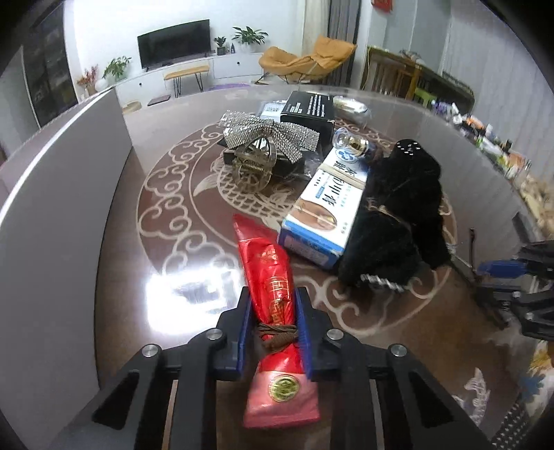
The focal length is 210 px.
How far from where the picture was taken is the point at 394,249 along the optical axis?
11.0cm

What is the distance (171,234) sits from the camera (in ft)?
0.48

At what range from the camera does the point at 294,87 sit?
398mm

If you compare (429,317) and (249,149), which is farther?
(249,149)

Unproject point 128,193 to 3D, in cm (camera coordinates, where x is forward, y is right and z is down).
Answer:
(17.6, -14.2, -4.3)

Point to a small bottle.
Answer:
(353, 142)

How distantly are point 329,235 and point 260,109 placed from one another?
10.50 inches

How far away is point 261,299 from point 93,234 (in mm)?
130

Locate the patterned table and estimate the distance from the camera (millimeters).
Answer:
(180, 215), 160 millimeters

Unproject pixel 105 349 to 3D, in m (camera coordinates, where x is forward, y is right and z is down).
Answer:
(0.093, -0.108, 0.073)

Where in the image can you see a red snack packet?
[267,263]

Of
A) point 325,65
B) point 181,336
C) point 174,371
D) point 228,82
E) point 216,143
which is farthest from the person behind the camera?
point 228,82

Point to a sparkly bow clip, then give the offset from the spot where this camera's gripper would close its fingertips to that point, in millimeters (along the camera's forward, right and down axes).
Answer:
(267, 138), offset (32, -4, -115)

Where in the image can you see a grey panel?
(52, 208)

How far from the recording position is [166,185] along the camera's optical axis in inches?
7.17

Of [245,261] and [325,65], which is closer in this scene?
[245,261]

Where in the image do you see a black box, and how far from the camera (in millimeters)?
(308, 107), 202 millimeters

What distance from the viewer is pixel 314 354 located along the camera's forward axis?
0.236 ft

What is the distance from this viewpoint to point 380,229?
0.11 meters

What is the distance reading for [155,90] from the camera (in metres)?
1.73

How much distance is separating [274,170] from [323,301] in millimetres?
116

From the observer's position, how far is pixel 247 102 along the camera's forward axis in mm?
317
